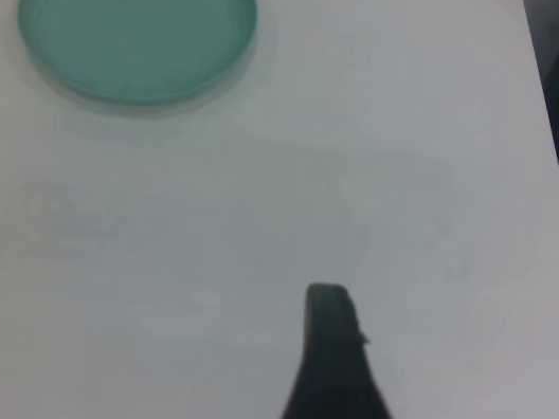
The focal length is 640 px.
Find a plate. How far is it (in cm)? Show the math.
Position in the image: (138, 14)
Edges: (17, 16), (256, 16)
Span in the image = 256 - 17 = 239 px
Physical span ≈ 20.3 cm
Distance from the camera = focal length · physical span / span in the image = 640 · 20.3 / 239 = 54.4 cm
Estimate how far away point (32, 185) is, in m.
0.480
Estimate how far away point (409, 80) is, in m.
0.549
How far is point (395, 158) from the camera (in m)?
0.509
